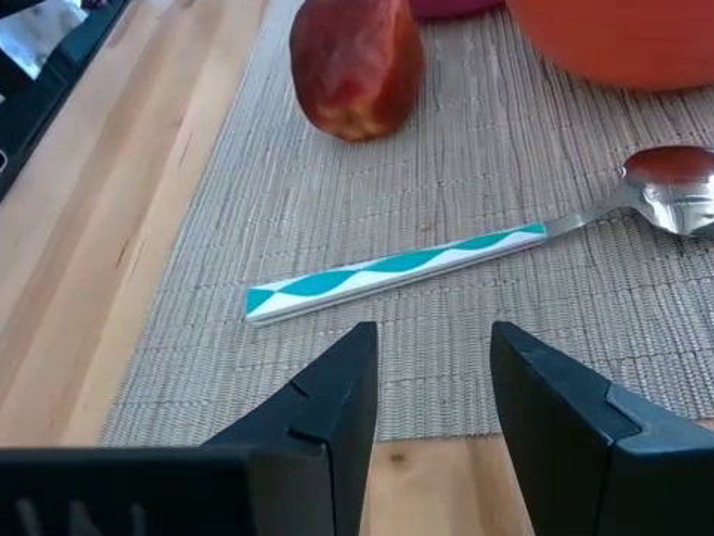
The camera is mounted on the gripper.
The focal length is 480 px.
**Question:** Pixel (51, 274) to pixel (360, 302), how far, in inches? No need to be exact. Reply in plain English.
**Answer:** They're about 8 in apart.

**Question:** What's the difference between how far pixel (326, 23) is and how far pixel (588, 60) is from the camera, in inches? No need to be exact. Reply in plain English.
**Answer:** Just about 2 in.

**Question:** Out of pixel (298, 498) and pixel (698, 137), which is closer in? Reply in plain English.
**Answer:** Going with pixel (298, 498).

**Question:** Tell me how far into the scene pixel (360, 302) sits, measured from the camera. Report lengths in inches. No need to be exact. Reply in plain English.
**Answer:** 8 in from the camera.

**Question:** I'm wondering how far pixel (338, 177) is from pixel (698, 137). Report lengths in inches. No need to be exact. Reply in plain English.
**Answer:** ~6 in

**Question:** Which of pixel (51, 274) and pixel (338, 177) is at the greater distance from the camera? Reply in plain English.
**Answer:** That would be pixel (51, 274).

